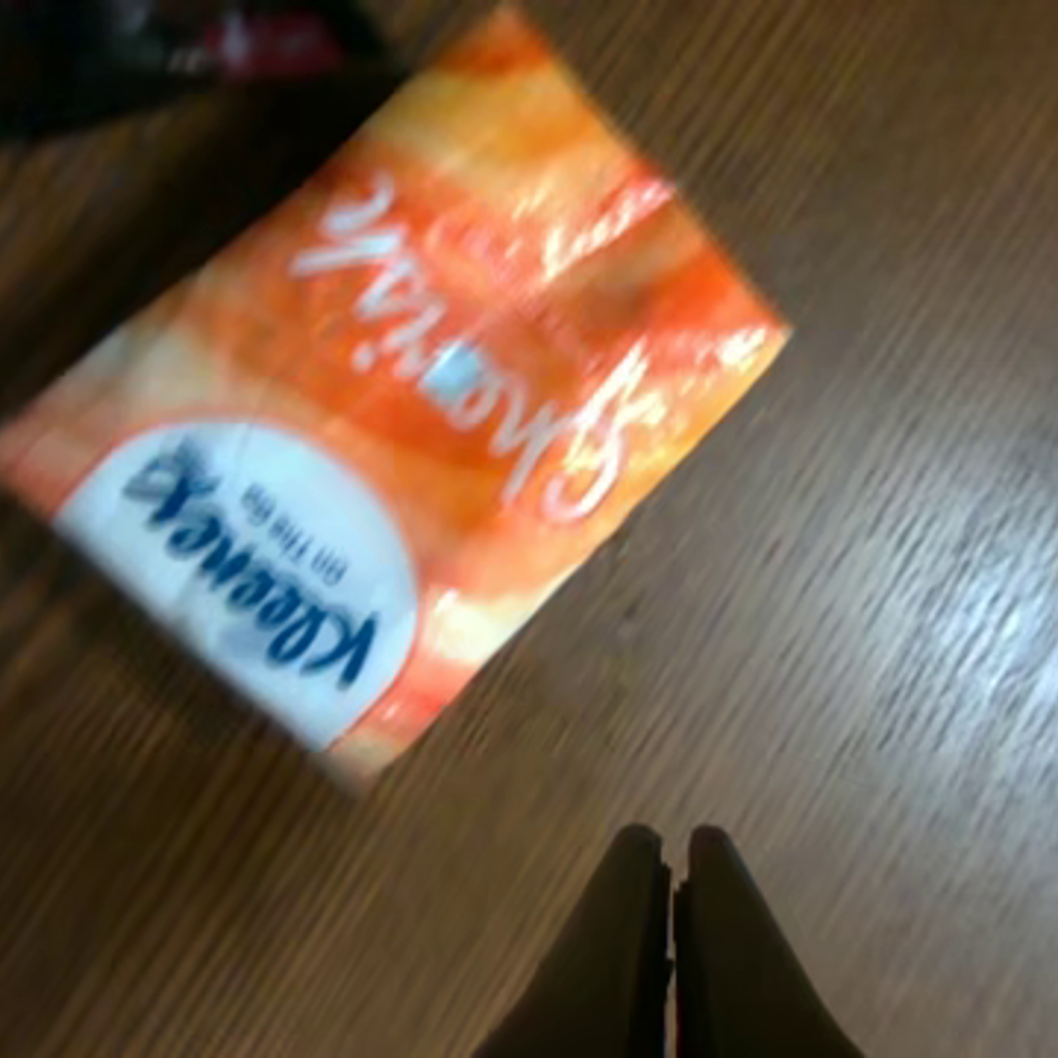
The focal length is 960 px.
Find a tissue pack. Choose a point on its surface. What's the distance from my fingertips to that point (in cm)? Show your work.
Where the fingertips would meet: at (665, 875), depth ≈ 9.5 cm
Tissue pack: at (398, 412), depth ≈ 10.2 cm
Ahead = object depth − fingertip depth = 10.2 − 9.5 = 0.7 cm
Right of the fingertips ≈ -2.8 cm
Down from the fingertips ≈ -4.7 cm
Straight-line distance = √(ahead² + right² + down²) = √(0.7² + (-2.8)² + (-4.7)²) = 5.5 cm
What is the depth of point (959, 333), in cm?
15.8
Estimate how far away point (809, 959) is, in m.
0.150
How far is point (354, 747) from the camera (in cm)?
10.4
